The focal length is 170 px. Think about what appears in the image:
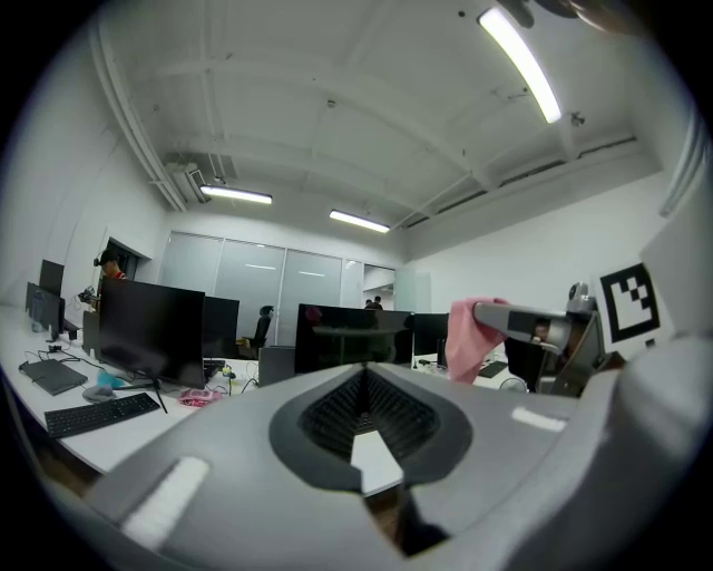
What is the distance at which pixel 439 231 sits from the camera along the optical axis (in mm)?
3429

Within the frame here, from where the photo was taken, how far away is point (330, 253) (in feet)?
11.269

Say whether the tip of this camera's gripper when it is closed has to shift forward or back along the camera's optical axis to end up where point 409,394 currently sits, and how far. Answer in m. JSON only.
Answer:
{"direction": "back", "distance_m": 0.030}

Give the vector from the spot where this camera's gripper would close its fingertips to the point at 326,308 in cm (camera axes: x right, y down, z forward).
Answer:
(-14.4, 5.7, 59.1)

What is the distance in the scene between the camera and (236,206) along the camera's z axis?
8.852ft

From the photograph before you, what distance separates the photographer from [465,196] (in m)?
2.845

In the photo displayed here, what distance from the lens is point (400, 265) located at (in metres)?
4.218

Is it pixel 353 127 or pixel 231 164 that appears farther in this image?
pixel 231 164

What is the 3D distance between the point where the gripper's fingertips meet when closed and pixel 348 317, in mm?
638

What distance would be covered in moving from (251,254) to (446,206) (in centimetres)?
412.1

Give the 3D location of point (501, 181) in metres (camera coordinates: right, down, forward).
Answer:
(2.548, -1.810, 2.173)

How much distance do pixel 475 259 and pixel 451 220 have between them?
107.8 centimetres

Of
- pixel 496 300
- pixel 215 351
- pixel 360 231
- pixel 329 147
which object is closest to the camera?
pixel 496 300

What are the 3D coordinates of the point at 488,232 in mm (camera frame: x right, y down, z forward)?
(2245, -868, 2424)

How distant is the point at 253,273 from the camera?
2.713m

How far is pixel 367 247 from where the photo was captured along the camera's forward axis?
3.857 m

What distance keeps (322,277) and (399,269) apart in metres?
1.825

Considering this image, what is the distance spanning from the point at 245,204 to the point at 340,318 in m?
3.440

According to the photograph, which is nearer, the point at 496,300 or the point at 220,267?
the point at 496,300

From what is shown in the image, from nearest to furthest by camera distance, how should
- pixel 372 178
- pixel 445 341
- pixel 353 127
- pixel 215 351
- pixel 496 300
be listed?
pixel 496 300 → pixel 215 351 → pixel 445 341 → pixel 353 127 → pixel 372 178

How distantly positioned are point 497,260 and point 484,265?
246 mm

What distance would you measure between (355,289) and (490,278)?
8.357ft

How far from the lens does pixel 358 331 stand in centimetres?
74.8

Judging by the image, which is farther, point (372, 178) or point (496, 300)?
point (372, 178)

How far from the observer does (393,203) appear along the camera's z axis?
3561 millimetres

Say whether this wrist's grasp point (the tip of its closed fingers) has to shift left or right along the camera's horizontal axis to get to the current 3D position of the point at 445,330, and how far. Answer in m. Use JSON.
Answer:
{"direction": "right", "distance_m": 0.803}

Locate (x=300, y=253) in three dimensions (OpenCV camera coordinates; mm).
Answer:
(-1151, -565, 3155)
